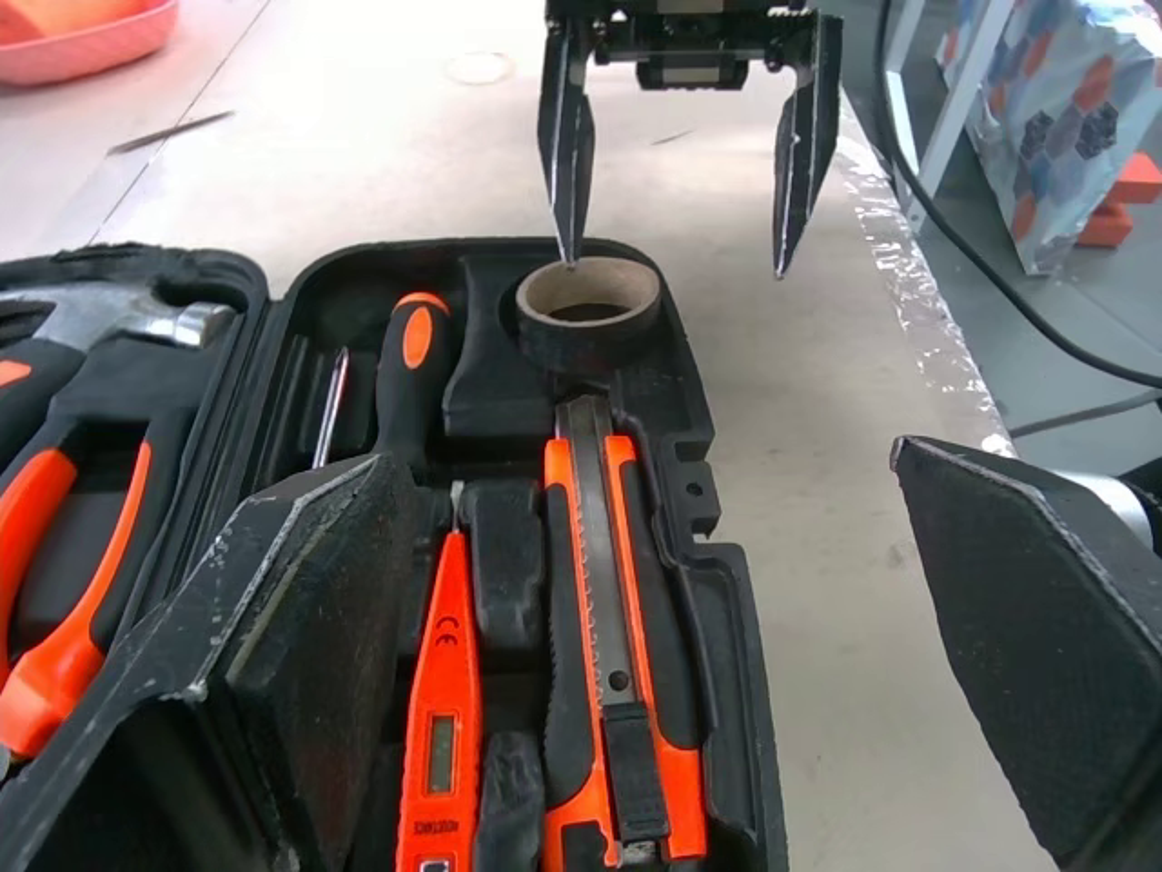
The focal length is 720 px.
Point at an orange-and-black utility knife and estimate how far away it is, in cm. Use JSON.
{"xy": [623, 758], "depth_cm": 16.3}
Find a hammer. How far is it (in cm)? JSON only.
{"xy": [91, 313], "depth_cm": 25.4}
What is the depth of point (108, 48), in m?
0.410
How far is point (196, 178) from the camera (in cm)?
34.8
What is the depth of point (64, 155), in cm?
36.7
